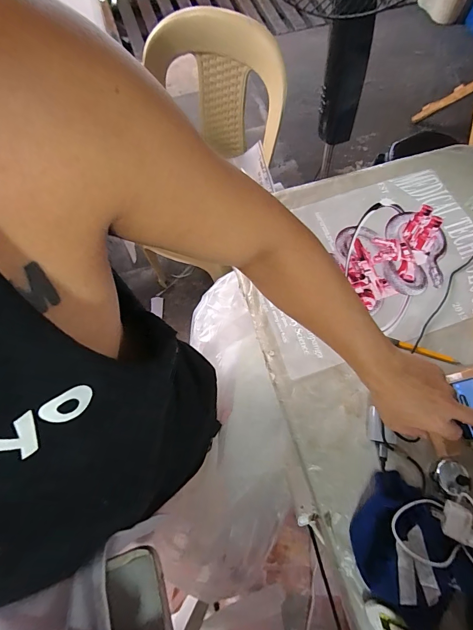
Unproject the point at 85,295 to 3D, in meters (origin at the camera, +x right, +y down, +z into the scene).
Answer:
(-0.075, -0.012, 0.183)

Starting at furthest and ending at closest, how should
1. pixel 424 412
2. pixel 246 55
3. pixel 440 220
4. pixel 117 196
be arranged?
pixel 246 55 > pixel 440 220 > pixel 424 412 > pixel 117 196

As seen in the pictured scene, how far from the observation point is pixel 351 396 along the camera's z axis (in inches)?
20.74

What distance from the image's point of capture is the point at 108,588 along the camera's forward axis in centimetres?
38.3

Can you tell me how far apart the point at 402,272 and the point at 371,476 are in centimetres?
34.6

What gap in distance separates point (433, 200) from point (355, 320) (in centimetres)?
46.4

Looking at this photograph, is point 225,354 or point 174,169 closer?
point 174,169

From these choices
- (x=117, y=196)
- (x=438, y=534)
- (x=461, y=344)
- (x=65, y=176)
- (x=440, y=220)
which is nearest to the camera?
(x=65, y=176)

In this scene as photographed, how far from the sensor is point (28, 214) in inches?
5.64

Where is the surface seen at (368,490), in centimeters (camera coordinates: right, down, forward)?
(18.9, 24.1, 47.5)

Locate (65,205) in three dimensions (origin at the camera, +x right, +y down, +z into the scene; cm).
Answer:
(-7.1, -4.8, 15.0)

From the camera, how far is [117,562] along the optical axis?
0.391 metres

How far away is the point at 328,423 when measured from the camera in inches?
20.10

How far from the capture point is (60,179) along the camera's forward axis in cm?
14.2

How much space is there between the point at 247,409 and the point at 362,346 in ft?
1.405

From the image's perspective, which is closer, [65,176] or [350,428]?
[65,176]

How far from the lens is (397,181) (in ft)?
2.114

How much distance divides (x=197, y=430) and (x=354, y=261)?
39.3 cm

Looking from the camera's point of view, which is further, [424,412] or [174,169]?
[424,412]

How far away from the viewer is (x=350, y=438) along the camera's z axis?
502mm

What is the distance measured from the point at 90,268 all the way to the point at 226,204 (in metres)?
0.107

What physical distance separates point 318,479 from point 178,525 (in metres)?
0.310

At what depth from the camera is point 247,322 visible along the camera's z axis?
2.122ft
